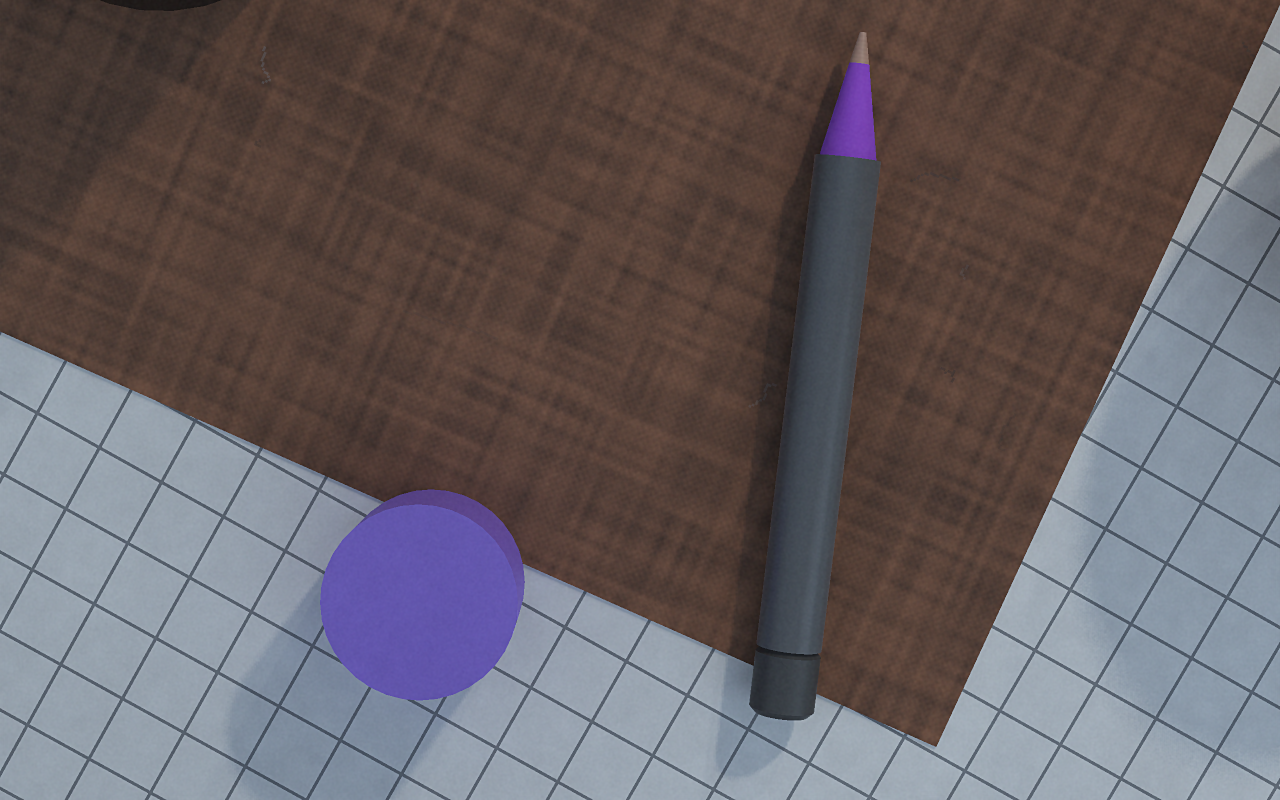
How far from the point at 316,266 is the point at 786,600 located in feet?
0.31

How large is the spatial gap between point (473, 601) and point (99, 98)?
0.338ft

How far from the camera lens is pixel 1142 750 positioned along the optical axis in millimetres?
369

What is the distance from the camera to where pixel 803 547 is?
355 mm

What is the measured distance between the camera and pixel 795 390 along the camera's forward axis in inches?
14.01

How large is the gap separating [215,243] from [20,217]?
3.2 cm

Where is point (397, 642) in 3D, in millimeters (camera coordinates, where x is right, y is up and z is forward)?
(-38, -38, 345)

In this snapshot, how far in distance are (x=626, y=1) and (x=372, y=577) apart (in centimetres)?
10.2

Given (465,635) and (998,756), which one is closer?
(465,635)

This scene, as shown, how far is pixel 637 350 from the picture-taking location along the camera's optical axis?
1.194 feet

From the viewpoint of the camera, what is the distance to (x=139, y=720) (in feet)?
1.21

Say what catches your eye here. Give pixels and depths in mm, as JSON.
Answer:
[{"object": "cap", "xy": [423, 595], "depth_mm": 345}]

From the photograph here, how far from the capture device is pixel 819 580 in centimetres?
35.7

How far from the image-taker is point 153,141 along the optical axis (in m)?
0.36

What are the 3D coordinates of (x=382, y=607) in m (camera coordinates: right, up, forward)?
(-0.040, -0.032, 0.345)

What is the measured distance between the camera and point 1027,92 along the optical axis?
0.36m
